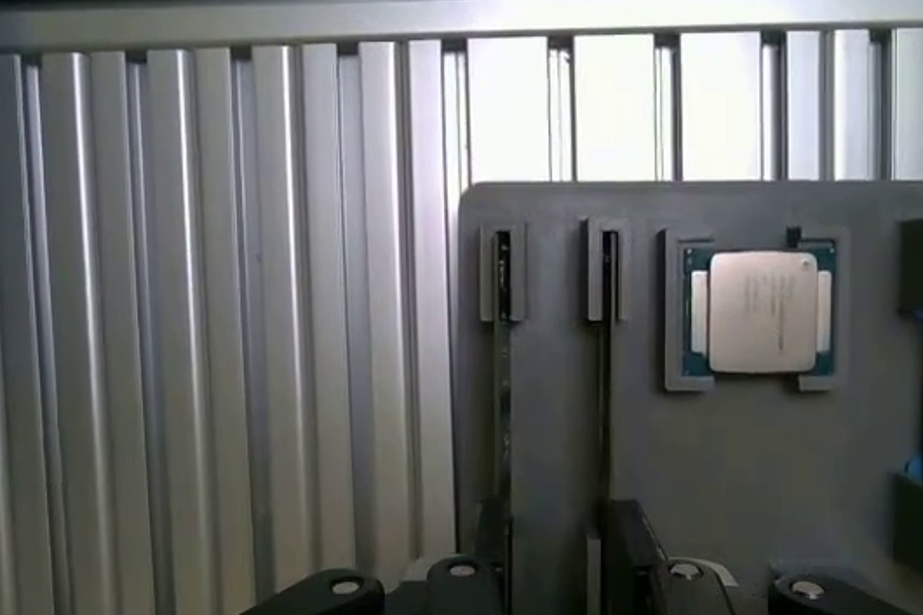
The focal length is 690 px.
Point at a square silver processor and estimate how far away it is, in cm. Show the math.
Pixel: (765, 314)
Opposite edges: (765, 251), (765, 371)
Apparent size = 371 − 251 = 120 px
Real size ≈ 4.2 cm
Depth = focal length × real size / apparent size = 690 × 4.2 / 120 = 24.1 cm
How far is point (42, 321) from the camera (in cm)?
26.3
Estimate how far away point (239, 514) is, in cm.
26.4
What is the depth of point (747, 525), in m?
0.254
